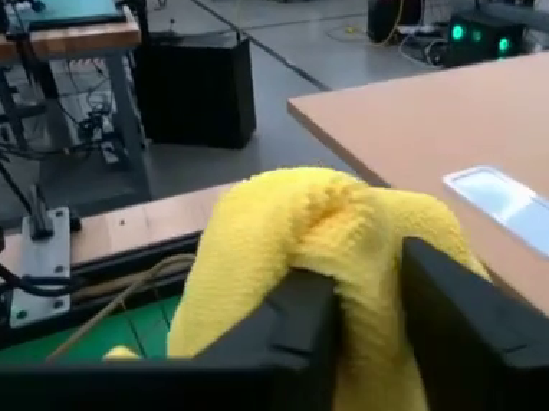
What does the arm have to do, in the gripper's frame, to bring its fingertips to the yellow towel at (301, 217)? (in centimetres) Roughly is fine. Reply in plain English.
The displacement from the fingertips to the yellow towel in the end-effector frame is 1 cm left, 2 cm up and 1 cm back.
